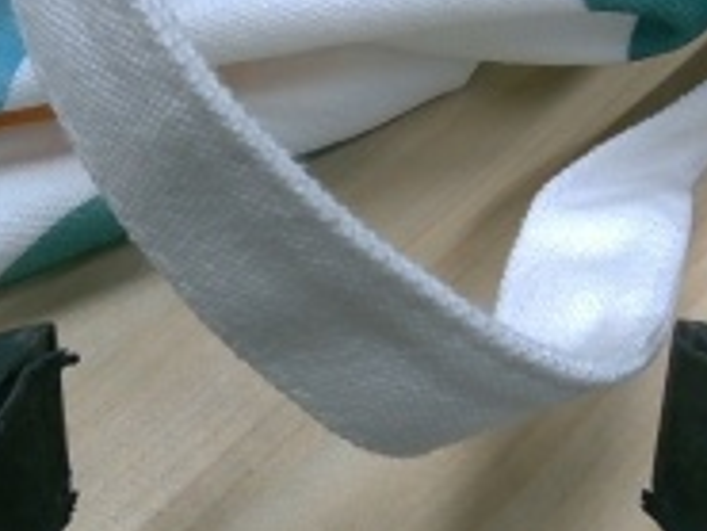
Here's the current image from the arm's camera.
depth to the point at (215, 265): 3.3 in
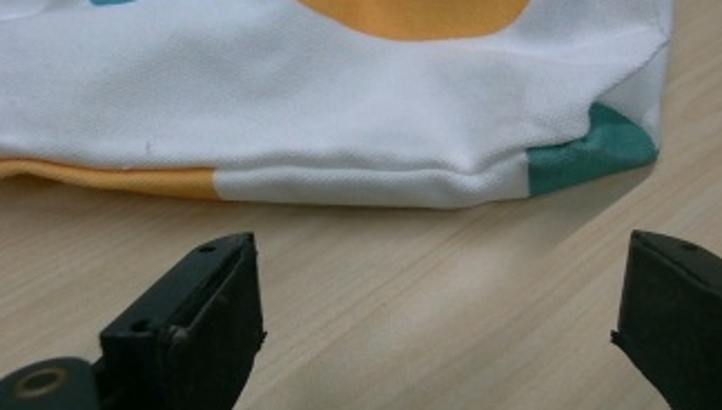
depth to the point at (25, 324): 5.3 in
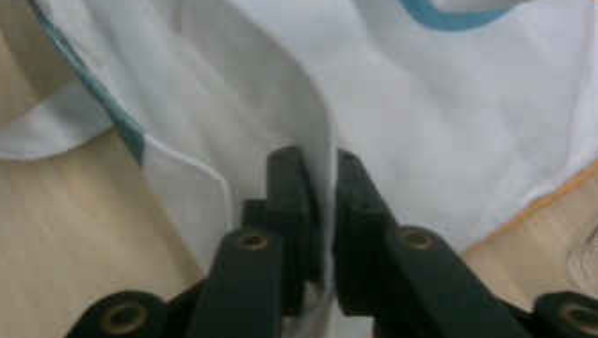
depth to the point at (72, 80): 4.4 in
